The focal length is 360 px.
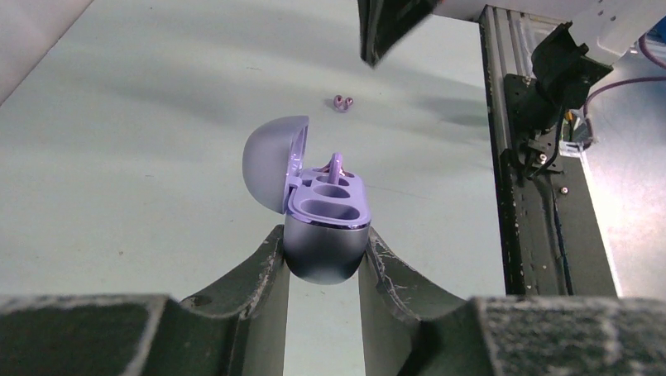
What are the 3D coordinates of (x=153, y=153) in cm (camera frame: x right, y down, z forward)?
(-24.2, -4.7, 47.6)

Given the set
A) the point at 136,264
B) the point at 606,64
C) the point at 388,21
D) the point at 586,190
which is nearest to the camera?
the point at 388,21

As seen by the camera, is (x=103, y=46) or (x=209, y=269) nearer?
(x=209, y=269)

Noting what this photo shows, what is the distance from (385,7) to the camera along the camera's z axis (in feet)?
1.034

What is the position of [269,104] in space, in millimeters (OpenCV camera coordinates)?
(-97, -127, 541)

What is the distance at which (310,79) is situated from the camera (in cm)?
57.7

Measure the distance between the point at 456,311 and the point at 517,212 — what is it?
0.513 m

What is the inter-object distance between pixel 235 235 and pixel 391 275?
1.187ft

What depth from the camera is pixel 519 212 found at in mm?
486

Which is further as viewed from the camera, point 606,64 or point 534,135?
point 534,135

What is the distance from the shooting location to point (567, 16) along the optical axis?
73.1 centimetres

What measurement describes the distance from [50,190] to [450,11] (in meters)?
0.783

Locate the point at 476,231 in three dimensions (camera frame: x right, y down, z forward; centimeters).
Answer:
(18.8, 5.8, 46.7)

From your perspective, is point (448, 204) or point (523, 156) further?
point (523, 156)

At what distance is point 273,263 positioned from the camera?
10.7 cm

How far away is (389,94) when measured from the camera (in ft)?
1.906

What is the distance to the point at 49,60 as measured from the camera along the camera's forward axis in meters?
0.540

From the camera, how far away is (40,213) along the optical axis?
417 mm

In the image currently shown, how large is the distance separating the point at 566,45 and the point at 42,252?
2.234ft

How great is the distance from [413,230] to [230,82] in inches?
14.09

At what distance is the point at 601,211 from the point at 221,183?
0.531 metres

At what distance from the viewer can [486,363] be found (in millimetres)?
31

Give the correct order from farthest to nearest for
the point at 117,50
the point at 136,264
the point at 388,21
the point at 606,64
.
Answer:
the point at 117,50
the point at 606,64
the point at 136,264
the point at 388,21
